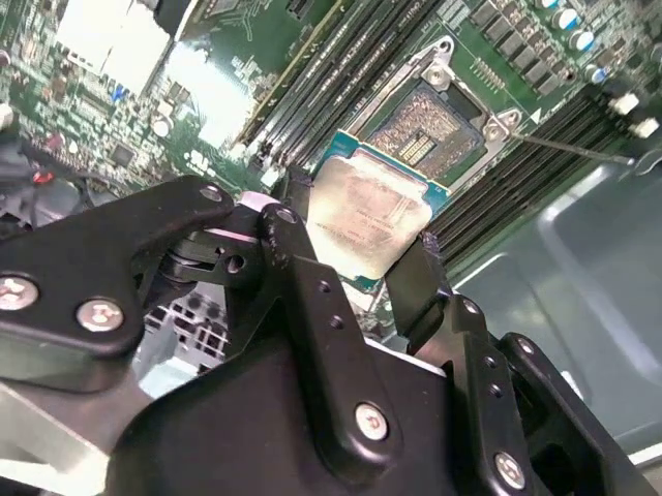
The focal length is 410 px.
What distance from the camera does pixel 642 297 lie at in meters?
0.186

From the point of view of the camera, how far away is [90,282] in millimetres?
63

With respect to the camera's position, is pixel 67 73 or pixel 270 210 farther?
pixel 67 73

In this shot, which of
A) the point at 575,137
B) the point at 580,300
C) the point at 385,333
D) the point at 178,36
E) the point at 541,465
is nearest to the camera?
the point at 541,465

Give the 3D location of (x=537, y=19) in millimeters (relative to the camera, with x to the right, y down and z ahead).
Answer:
(101, -110, 197)

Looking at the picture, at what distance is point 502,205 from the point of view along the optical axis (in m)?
0.254

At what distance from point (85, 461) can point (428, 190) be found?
0.119m

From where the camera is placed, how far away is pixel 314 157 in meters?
0.239

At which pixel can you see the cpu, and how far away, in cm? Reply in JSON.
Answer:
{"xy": [367, 212], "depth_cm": 14.2}

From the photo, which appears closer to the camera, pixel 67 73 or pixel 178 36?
pixel 178 36

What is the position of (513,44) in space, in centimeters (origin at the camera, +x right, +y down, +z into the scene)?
(9.0, -9.8, 19.8)

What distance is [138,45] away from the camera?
0.200 metres

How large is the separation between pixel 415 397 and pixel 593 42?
0.207m

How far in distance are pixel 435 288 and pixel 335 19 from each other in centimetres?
14.5

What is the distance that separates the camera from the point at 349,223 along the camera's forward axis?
14.4 cm

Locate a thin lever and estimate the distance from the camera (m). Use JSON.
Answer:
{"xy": [569, 148], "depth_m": 0.232}

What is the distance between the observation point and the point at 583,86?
0.214 metres

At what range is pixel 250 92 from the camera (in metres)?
0.220

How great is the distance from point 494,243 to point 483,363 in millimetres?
197
